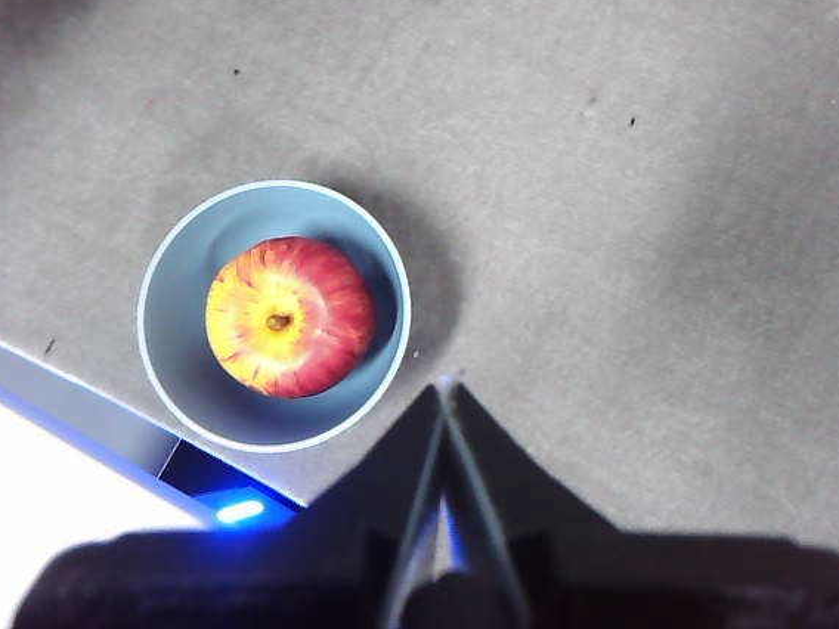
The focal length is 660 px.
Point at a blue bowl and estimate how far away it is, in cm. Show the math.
Position in the image: (250, 214)
Edges: (274, 182), (274, 451)
Size in pixels = 451 - 182 = 269 px
True size ≈ 12.0 cm
Distance from the camera = focal length · true size / size in pixels = 660 · 12.0 / 269 = 29.4 cm
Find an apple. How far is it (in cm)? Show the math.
Position in the image: (290, 307)
Edges: (219, 362), (359, 274)
Size in pixels = √((359 - 219)² + (362 - 274)²) = 165 px
True size ≈ 7.0 cm
Distance from the camera = focal length · true size / size in pixels = 660 · 7.0 / 165 = 28.0 cm
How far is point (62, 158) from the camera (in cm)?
36.5
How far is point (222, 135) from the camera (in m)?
0.36
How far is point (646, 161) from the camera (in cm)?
35.7
